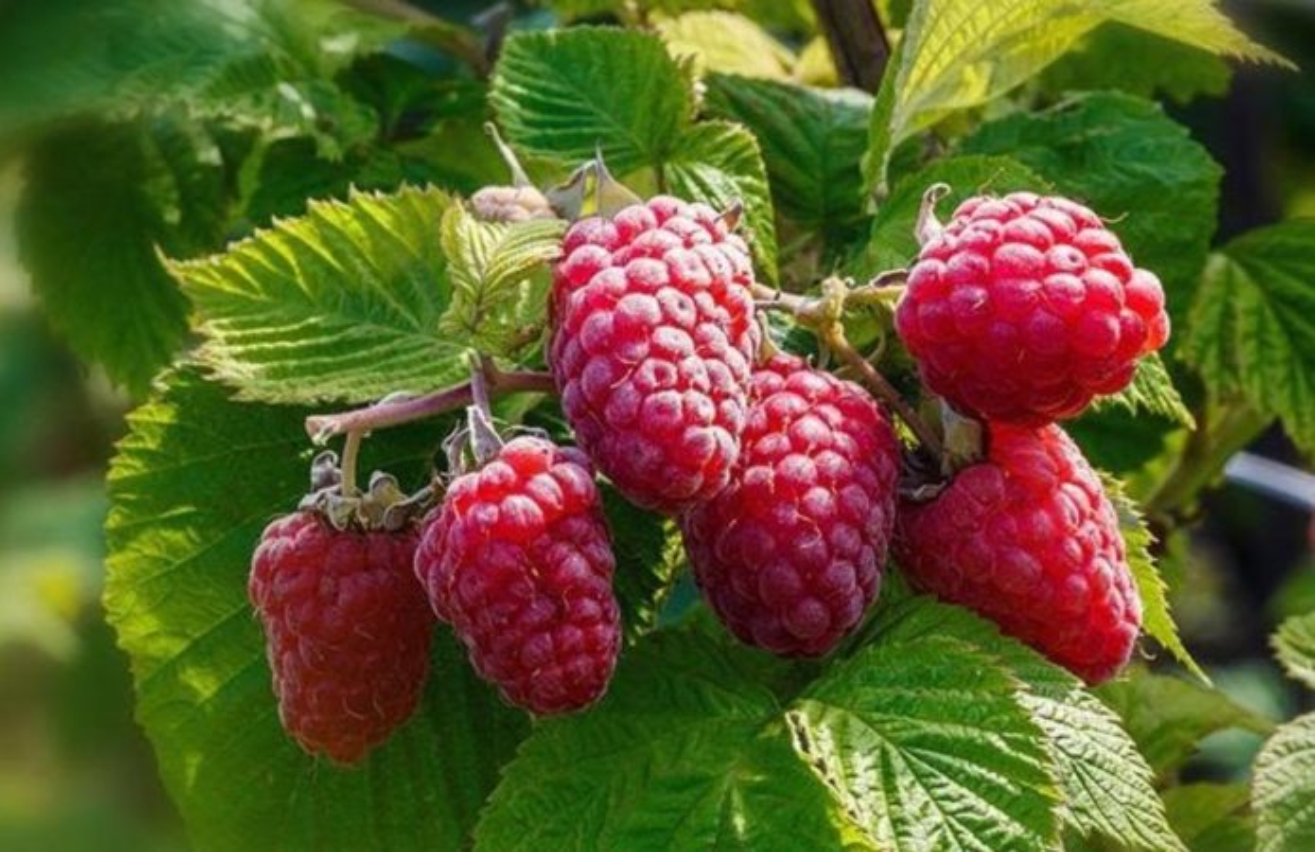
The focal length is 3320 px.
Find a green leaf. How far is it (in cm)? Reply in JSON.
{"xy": [330, 301], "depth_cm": 30.4}
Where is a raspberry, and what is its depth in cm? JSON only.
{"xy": [655, 349], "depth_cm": 26.0}
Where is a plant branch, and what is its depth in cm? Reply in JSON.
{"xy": [424, 404], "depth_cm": 27.9}
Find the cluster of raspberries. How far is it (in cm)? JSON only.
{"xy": [742, 474], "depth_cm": 26.7}
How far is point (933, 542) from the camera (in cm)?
27.5
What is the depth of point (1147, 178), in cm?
35.7
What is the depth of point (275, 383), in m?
0.295
